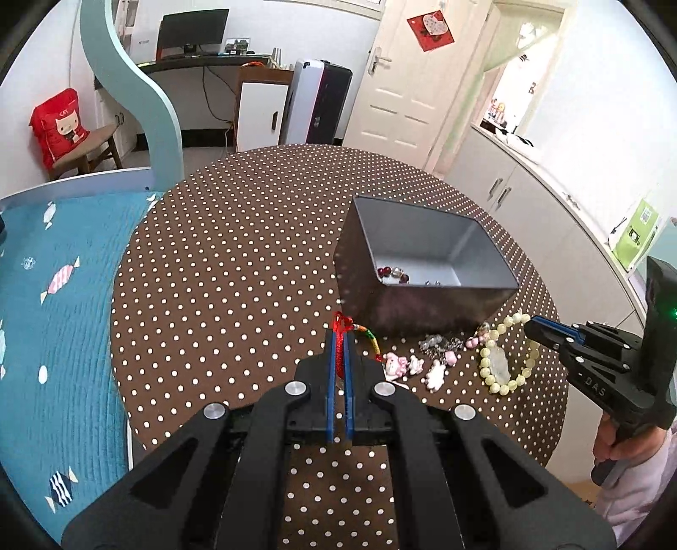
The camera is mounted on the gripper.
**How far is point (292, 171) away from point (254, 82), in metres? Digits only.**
1.226

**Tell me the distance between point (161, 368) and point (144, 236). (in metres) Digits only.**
0.141

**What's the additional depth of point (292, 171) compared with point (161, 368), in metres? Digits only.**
0.207

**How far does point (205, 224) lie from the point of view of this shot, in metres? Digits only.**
0.238

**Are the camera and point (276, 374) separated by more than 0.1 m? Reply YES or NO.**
YES

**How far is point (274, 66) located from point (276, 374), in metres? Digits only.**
1.571

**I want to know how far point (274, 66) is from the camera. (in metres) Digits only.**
1.087

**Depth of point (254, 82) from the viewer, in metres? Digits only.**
1.085

